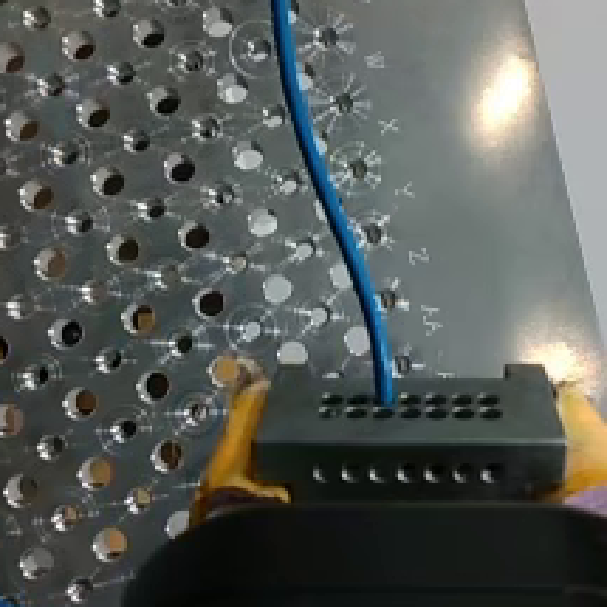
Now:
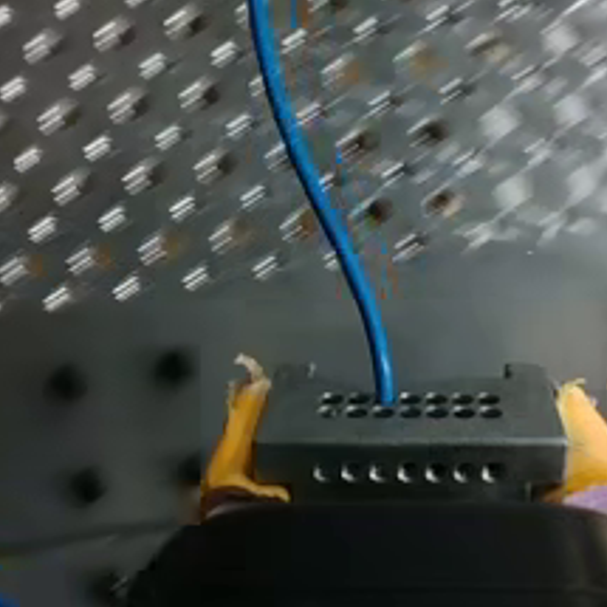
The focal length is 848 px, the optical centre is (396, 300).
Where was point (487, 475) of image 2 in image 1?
moved
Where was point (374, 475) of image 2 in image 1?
moved
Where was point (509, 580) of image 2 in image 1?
on the gripper
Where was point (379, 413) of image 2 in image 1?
on the gripper
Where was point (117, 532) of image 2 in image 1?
out of view
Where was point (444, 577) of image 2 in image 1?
on the gripper
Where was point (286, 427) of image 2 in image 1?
on the gripper
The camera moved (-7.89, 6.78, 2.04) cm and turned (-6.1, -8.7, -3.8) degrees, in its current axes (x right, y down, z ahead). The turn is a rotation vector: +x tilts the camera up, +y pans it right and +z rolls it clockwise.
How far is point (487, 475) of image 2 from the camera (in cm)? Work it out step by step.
In image 1: it moved, so can't triangulate
Depth ≈ 11.2 cm
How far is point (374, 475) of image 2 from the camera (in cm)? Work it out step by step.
In image 1: it moved, so can't triangulate
Depth ≈ 11.1 cm
